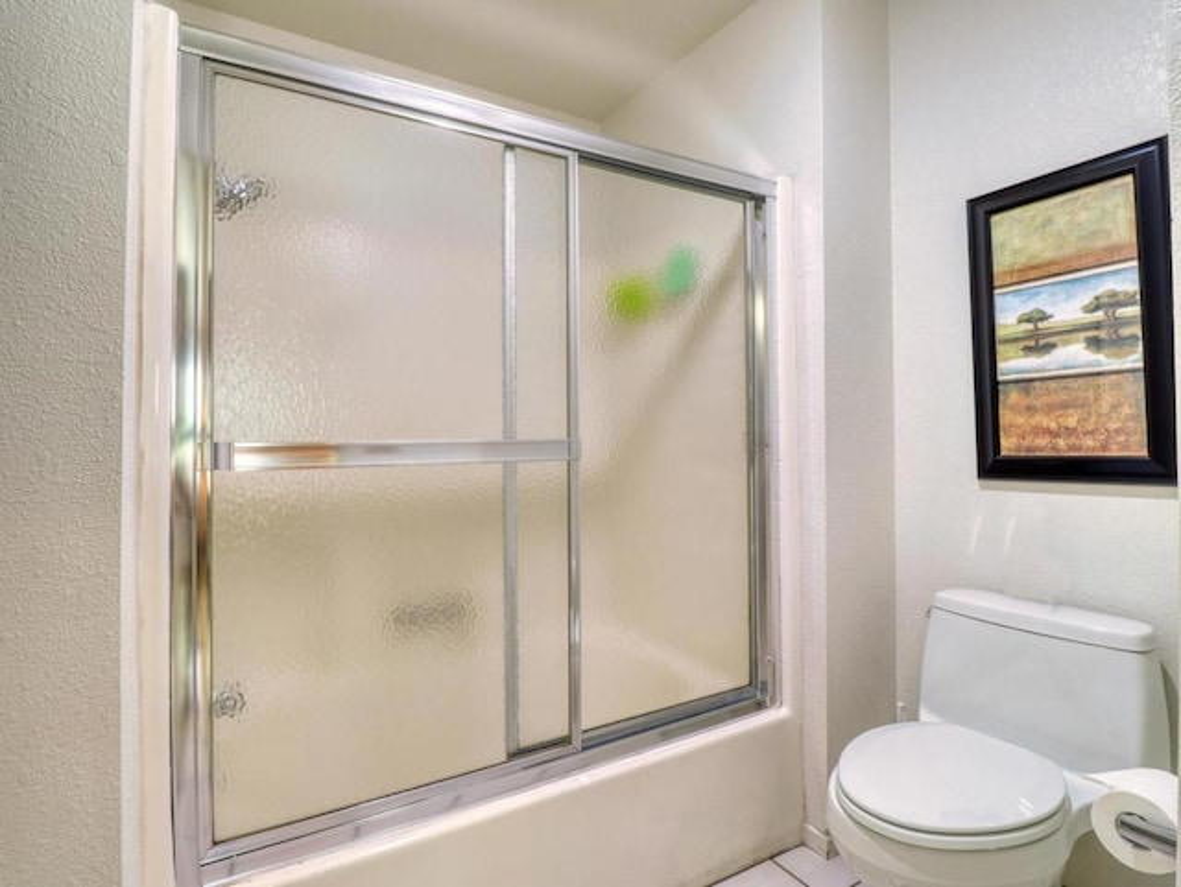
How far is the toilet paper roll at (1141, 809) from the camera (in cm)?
98.0
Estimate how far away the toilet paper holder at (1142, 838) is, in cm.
96.5
